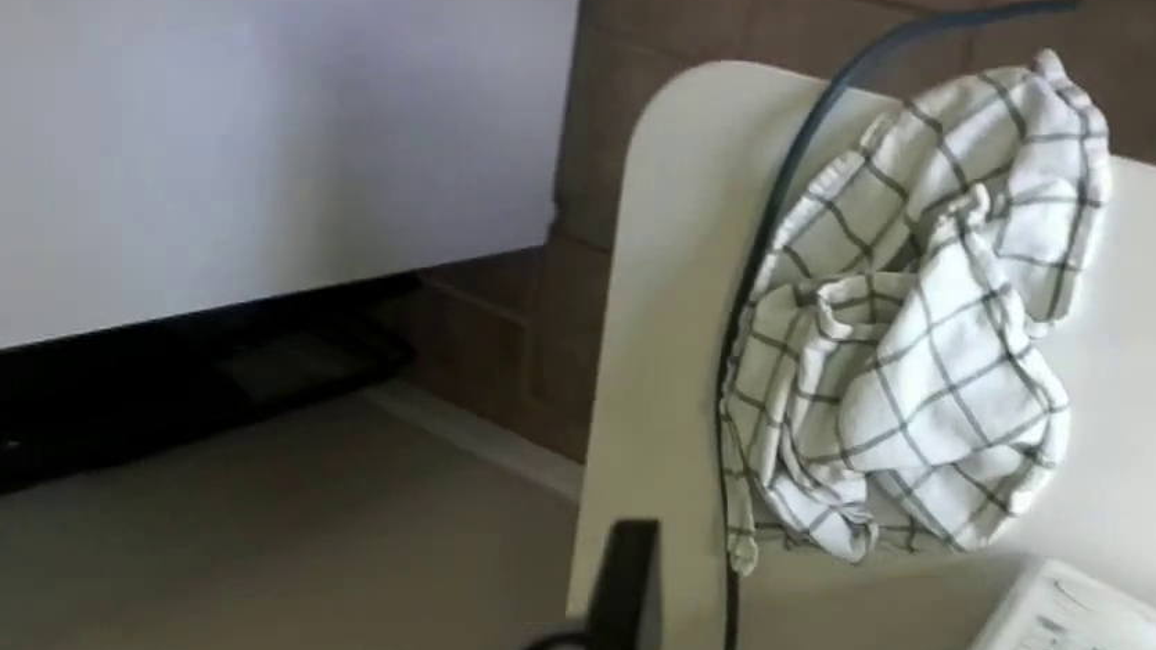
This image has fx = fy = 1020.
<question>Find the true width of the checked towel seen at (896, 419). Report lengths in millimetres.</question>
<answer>171 mm</answer>
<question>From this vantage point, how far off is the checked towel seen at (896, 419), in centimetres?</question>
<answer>55.9 cm</answer>
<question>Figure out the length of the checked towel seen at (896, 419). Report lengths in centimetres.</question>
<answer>27.6 cm</answer>
